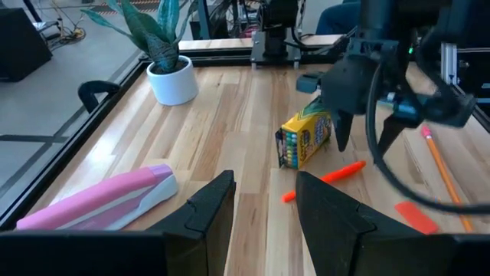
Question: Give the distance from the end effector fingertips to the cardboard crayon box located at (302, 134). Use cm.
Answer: 26.6 cm

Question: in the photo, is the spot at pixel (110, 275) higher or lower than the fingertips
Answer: lower

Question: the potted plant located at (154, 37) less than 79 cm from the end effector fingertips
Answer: yes

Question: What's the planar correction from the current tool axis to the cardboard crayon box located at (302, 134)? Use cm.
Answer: right 7.0 cm and down 6.1 cm

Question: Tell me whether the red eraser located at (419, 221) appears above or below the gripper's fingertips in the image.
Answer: below

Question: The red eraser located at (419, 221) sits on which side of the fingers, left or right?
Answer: right

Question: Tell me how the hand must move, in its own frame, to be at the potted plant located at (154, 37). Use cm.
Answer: left 17.9 cm, up 7.8 cm and forward 38.7 cm

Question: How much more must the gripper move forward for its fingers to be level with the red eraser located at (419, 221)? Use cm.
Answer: 16.9 cm

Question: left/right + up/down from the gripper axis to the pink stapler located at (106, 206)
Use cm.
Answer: left 18.8 cm and down 13.0 cm

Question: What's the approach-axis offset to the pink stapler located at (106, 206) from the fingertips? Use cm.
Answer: 16.7 cm

